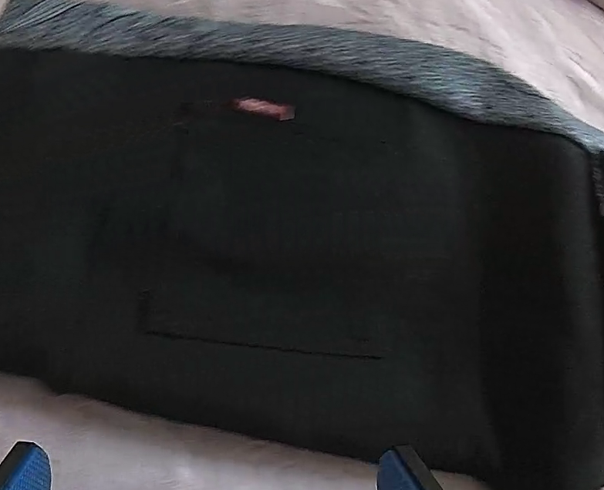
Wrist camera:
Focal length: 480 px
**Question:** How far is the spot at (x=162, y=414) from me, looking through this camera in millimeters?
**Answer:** About 156 mm.

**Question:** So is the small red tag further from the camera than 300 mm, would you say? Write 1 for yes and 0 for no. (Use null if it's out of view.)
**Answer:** 0

